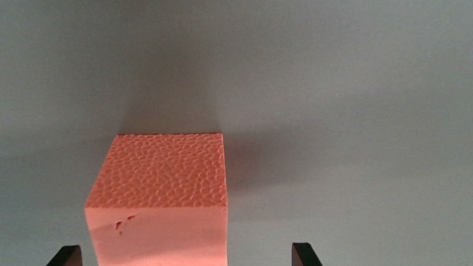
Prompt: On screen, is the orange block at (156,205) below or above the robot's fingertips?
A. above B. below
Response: A

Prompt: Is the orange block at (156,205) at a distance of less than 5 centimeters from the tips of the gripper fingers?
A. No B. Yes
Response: B

